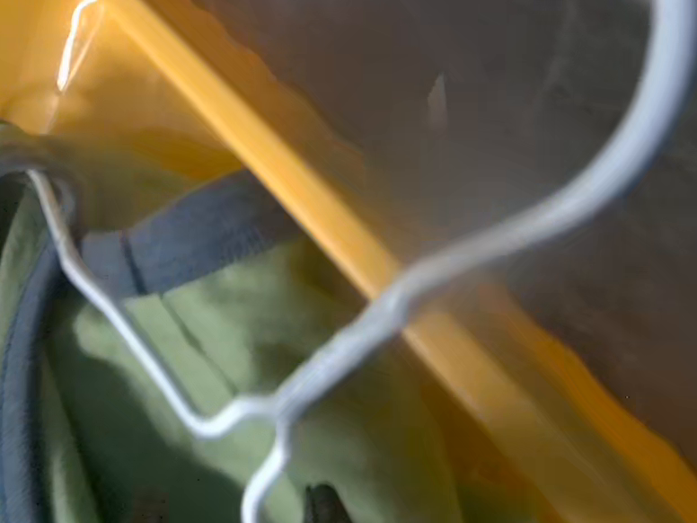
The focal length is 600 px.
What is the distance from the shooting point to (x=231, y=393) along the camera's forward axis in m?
0.13

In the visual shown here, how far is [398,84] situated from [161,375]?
0.09 meters

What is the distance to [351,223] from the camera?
99mm

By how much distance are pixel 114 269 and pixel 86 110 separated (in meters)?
0.13

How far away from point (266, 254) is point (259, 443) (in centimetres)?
3.7

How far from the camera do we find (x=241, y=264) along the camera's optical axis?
0.12 m

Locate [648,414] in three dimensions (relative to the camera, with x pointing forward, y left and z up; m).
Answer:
(0.153, -0.062, -0.029)

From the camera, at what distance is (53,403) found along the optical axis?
15.2 centimetres

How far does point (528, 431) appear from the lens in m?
0.09

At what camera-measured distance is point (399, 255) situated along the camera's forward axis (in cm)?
10.0

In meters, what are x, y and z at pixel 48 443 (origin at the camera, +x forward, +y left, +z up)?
(0.146, 0.076, -0.043)

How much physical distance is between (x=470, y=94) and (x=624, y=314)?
2.27 inches

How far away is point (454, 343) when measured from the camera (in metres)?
0.09

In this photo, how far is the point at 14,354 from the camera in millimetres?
152
